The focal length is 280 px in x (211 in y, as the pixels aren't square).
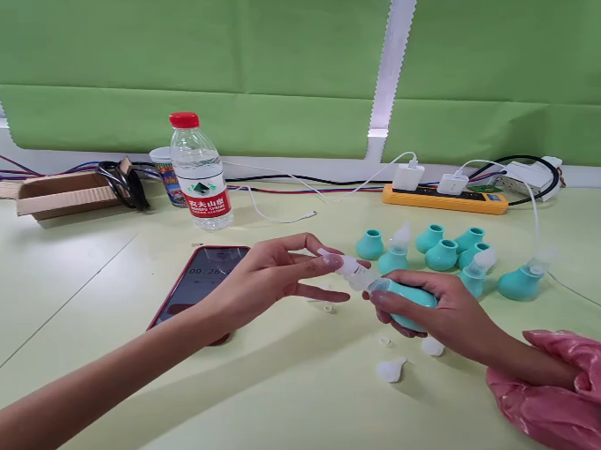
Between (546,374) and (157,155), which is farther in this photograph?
(157,155)

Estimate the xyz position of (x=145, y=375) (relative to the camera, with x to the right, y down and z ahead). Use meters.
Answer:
(-0.099, 0.127, 0.191)

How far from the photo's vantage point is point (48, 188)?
0.509 meters

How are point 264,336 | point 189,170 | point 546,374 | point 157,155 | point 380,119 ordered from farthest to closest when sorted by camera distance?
point 380,119 > point 157,155 > point 189,170 > point 264,336 > point 546,374

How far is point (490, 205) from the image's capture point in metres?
0.495

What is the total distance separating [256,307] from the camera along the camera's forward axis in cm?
18.4

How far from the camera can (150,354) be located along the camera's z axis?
7.19 inches

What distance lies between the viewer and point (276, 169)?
582 millimetres

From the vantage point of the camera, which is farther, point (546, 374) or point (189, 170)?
point (189, 170)

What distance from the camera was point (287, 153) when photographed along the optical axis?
1.872 feet

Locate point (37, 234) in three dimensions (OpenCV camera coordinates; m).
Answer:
(-0.406, 0.019, 0.456)

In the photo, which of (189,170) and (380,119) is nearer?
(189,170)

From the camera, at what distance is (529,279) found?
309 millimetres

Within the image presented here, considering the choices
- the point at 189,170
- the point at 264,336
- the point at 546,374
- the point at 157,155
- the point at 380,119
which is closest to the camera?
the point at 546,374

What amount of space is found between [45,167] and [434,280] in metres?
0.805

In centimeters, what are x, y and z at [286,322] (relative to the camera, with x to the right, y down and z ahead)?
(-1.4, 13.7, 30.7)

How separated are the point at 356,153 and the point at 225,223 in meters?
0.313

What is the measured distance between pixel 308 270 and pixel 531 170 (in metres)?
0.579

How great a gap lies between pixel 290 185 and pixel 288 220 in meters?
0.139

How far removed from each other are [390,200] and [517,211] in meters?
0.240

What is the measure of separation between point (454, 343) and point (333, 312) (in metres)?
0.156

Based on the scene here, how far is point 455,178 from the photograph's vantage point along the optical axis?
49.2 cm

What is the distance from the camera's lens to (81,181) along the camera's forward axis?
0.550 m
